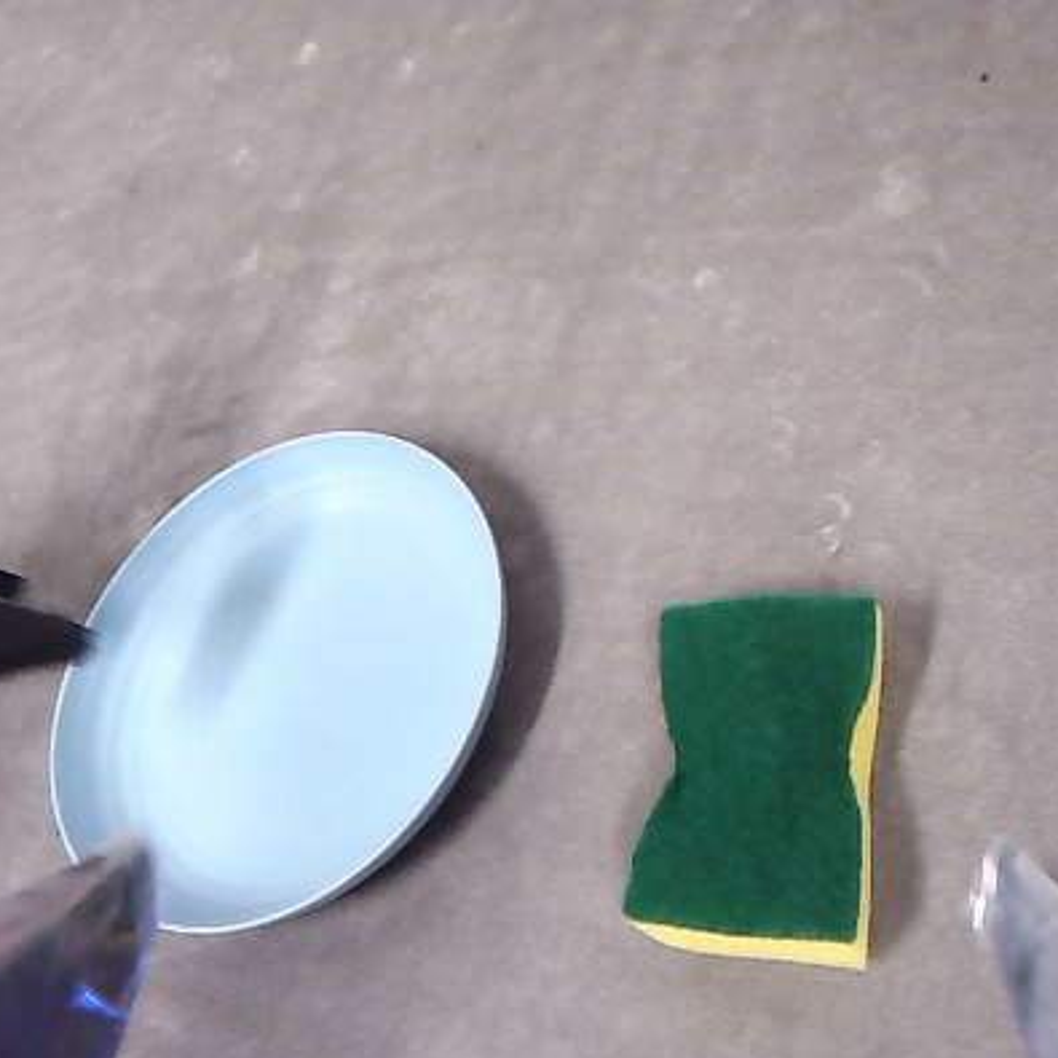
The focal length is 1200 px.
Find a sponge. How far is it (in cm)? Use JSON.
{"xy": [756, 842], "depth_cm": 33.2}
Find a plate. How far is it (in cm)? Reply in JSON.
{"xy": [274, 708], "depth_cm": 46.7}
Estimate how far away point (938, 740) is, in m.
0.36
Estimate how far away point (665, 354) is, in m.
0.46
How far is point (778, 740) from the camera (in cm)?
34.2
